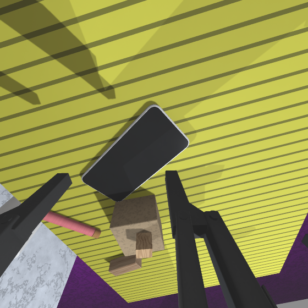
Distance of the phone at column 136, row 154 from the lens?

18.6 cm or so.

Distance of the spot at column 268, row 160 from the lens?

21.7 cm or so.

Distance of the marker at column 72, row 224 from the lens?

23.9 cm or so.

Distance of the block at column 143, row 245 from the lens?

18.6 cm or so.

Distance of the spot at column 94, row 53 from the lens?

13.6 cm or so.

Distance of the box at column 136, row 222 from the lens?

19.2 cm or so.

